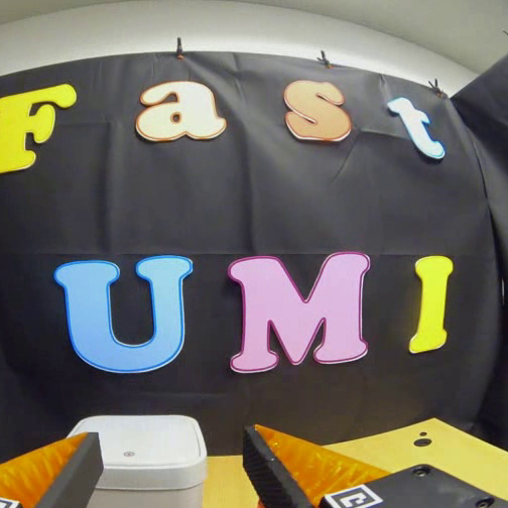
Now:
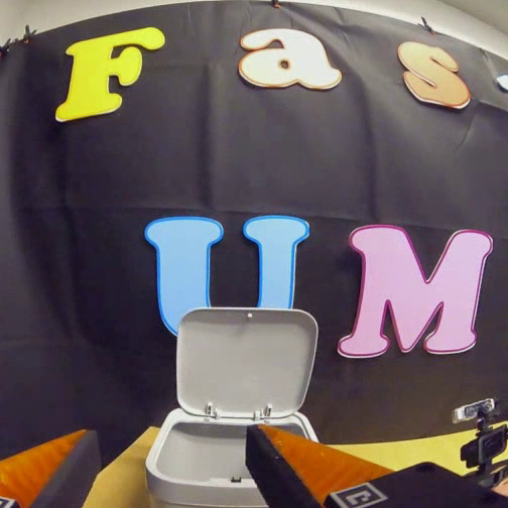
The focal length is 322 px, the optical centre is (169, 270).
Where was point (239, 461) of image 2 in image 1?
[150, 466]
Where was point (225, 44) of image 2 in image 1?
[127, 100]
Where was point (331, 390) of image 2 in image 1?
[232, 403]
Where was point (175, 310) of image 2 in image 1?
[85, 342]
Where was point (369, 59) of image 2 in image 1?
[255, 104]
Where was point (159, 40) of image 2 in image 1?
[71, 98]
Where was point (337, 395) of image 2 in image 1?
[240, 407]
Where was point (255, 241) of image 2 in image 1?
[147, 279]
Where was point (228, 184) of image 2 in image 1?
[123, 231]
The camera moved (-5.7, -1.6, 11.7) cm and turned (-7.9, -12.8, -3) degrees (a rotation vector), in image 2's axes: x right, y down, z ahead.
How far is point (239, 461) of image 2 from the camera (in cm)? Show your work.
In image 1: (150, 466)
Lens distortion: too large to triangulate
Depth by eye ≈ 46.9 cm
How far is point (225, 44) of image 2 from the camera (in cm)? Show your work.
In image 1: (127, 100)
Lens distortion: too large to triangulate
Depth by eye ≈ 59.1 cm
